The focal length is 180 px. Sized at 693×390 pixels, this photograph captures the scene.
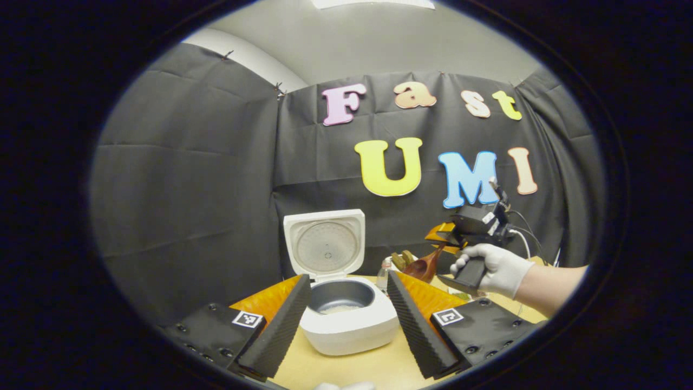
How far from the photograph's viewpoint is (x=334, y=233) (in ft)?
1.76

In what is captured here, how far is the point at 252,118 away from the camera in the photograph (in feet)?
2.70

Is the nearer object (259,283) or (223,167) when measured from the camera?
(223,167)

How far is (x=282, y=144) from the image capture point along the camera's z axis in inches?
39.99

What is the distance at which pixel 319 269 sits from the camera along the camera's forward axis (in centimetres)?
55.0

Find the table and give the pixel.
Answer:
(346, 368)

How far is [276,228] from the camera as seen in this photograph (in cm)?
96.3

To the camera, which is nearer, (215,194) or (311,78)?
(215,194)

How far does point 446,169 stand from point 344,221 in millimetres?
635

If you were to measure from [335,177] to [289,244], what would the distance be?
554 millimetres

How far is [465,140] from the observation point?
75.1 cm

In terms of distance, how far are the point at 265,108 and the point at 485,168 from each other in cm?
141.8

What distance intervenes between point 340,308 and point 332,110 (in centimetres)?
118.5

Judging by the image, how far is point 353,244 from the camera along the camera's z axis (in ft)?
1.86

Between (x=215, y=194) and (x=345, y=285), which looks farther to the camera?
(x=215, y=194)

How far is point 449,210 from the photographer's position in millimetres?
788

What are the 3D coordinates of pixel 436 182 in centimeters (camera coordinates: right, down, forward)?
(46.4, -8.5, 80.6)

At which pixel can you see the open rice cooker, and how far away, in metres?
[346,314], 0.330 metres

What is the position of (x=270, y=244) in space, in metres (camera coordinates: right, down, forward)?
(-0.435, 0.310, 0.896)
